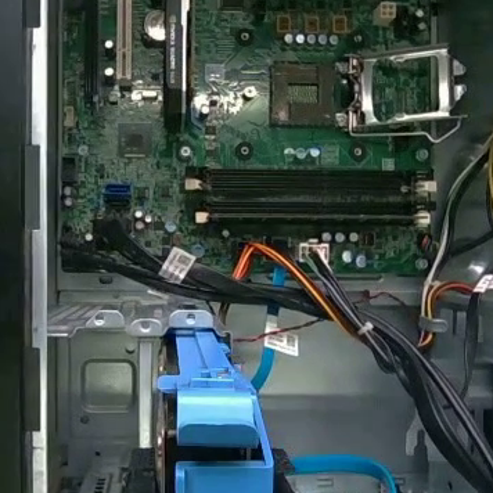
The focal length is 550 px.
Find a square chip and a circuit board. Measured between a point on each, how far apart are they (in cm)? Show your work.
Square chip: pixel (303, 87), depth ~ 35.9 cm
Circuit board: pixel (236, 112), depth ~ 35.9 cm
Difference across the image ~ 4.8 cm
Depth difference = 35.9 - 35.9 = 0.0 cm
Distance = sqrt(difference across the image**2 + depth difference**2) = sqrt(4.8**2 + 0.0**2) = 4.8 cm
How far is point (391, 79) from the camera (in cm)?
36.1
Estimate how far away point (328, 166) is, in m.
0.360
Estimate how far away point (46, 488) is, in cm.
20.9
